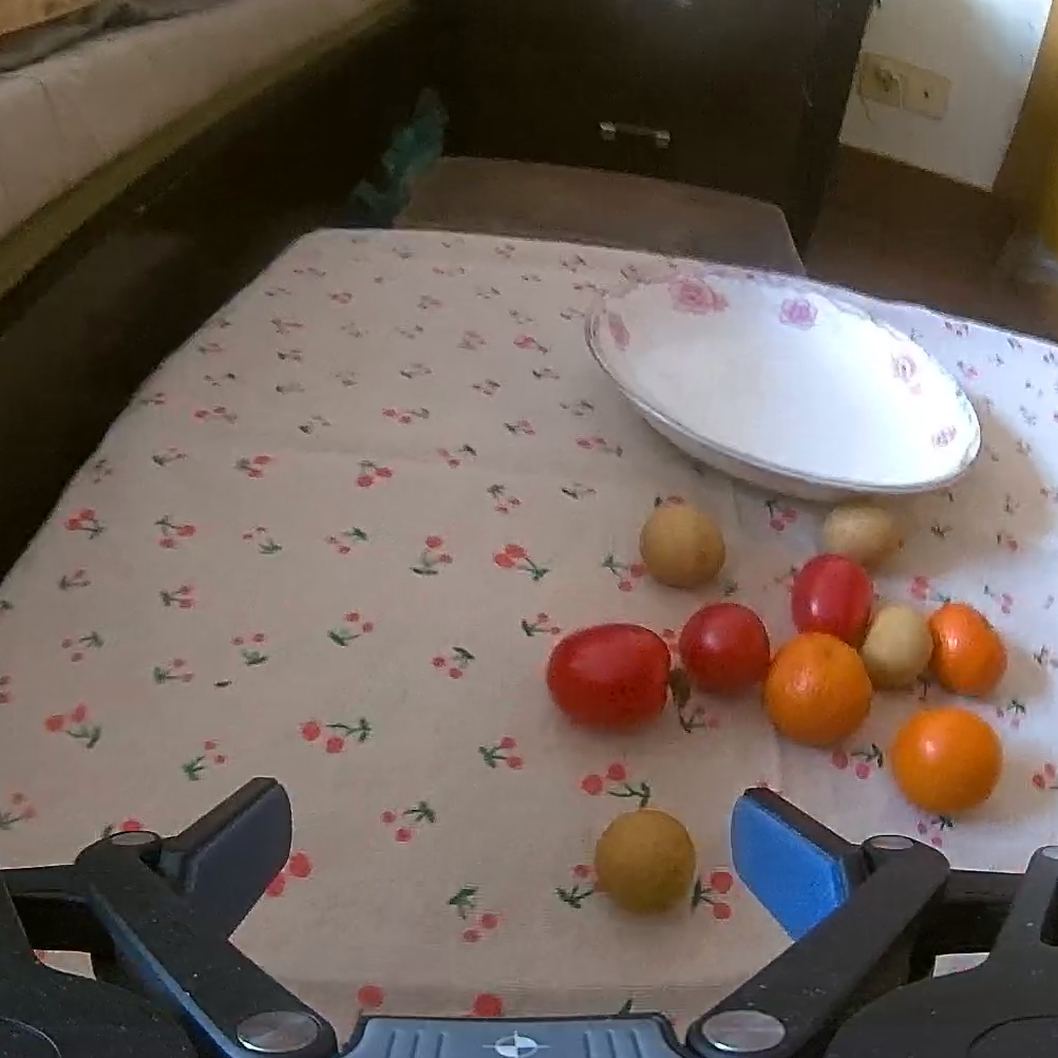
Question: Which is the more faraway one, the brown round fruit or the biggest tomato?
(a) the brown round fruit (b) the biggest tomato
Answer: b

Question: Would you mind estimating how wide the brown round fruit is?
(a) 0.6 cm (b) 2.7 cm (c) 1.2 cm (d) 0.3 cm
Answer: b

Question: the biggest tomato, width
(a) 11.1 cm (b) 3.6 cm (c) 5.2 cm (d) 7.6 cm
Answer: b

